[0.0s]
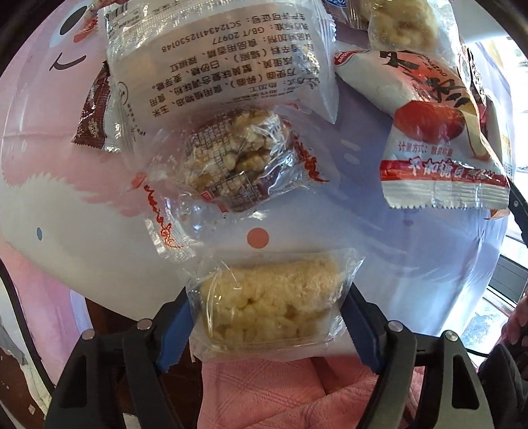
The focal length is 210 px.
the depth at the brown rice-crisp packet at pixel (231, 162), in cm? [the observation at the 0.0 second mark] 7.4 centimeters.
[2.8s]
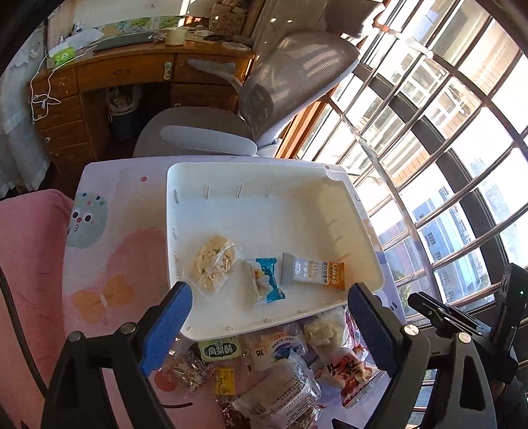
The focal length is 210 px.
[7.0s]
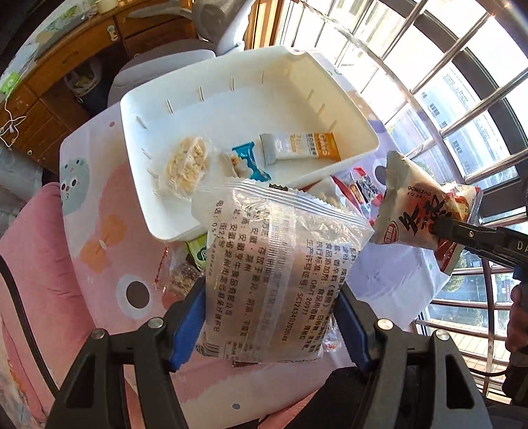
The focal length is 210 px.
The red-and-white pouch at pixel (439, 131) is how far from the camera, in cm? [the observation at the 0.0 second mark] 4.6 centimeters.
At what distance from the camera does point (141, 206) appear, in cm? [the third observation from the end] 10.4 centimeters.
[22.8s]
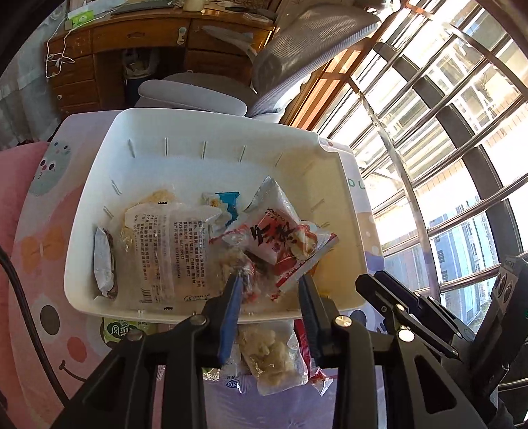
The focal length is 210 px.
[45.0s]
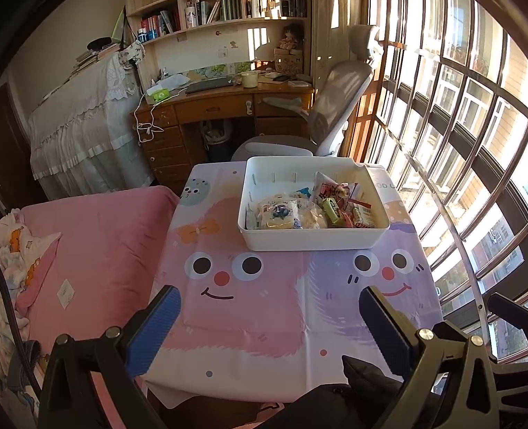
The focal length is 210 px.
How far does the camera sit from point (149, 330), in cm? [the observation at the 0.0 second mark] 6.5 centimeters.
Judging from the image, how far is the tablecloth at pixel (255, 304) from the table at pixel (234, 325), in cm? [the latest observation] 5.8 centimeters.
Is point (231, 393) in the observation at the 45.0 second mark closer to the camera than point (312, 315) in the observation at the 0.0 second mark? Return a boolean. False
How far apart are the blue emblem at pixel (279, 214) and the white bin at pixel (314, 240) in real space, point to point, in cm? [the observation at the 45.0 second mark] 8.9 centimeters.
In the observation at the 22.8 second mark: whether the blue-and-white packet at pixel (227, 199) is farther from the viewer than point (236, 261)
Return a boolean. True
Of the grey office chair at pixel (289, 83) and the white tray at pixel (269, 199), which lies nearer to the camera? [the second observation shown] The white tray.
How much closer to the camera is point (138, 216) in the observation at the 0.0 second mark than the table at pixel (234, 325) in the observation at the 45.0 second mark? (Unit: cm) 25.9 centimeters.
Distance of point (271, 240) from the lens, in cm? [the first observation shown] 11.0 centimeters.
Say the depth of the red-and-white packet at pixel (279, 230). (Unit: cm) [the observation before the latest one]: 23.5 centimeters.
